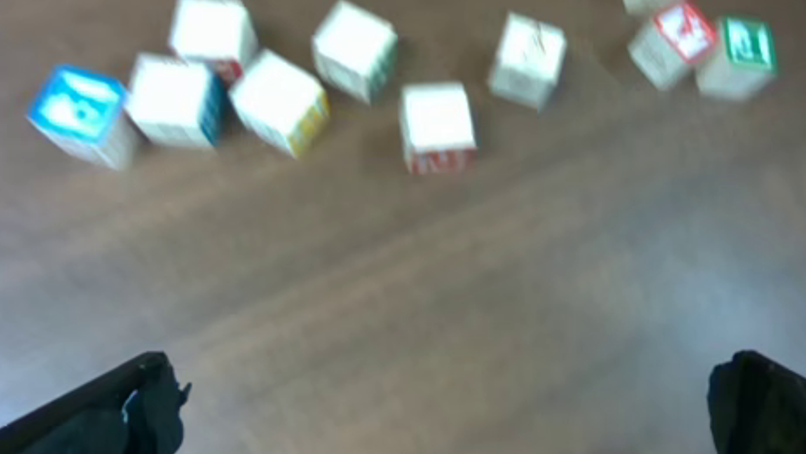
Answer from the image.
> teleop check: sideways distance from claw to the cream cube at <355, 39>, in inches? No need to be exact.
Left: 2 inches
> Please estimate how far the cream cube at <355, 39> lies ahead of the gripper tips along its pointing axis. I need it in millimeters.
212 millimeters
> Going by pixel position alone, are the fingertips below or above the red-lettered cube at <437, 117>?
Below
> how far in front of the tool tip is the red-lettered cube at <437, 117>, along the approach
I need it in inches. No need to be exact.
7 inches
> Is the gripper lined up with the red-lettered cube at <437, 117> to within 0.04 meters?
Yes
